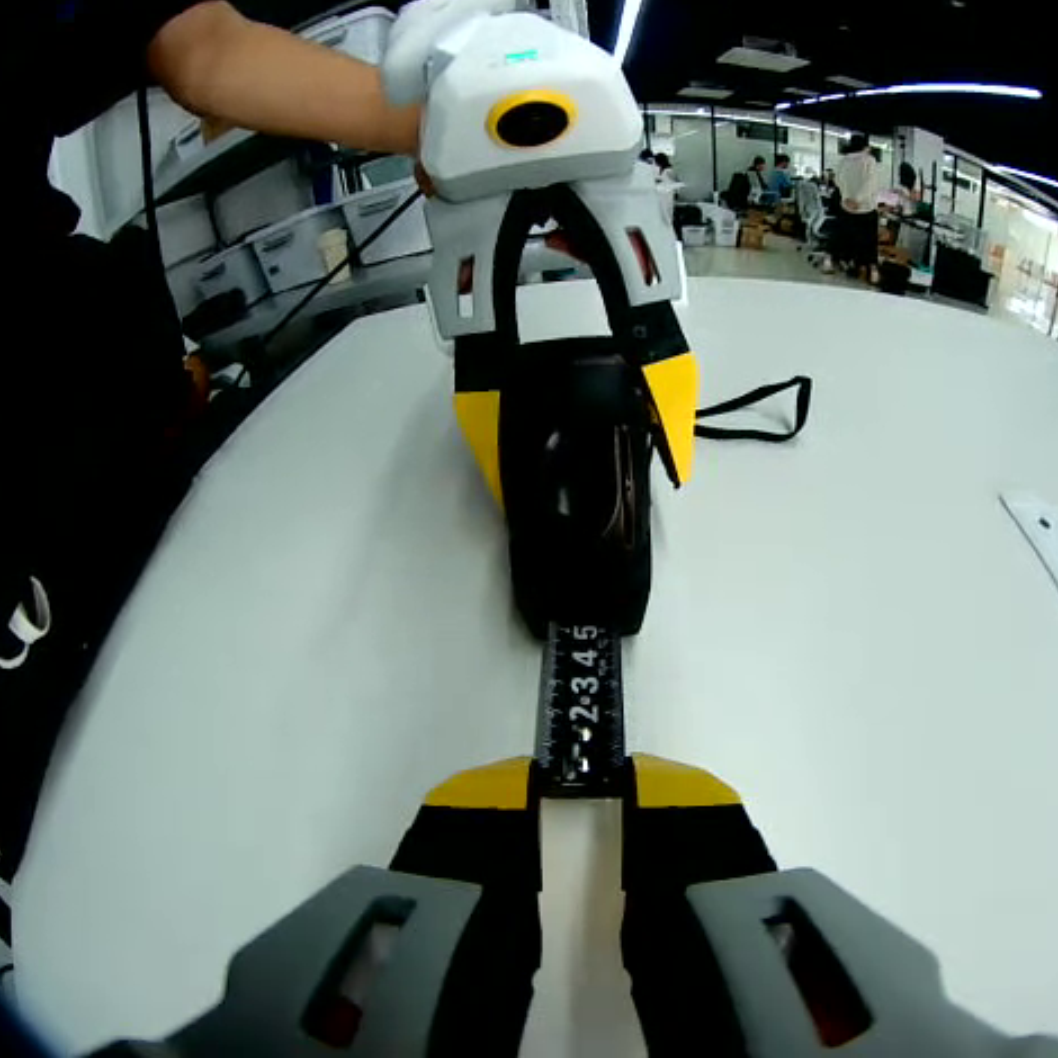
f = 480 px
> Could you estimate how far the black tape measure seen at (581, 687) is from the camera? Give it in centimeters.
13.0 centimeters.
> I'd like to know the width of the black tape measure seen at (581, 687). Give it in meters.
0.022 meters.
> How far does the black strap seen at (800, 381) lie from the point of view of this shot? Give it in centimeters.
23.9 centimeters.
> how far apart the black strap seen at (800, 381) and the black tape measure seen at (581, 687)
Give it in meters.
0.207 meters.
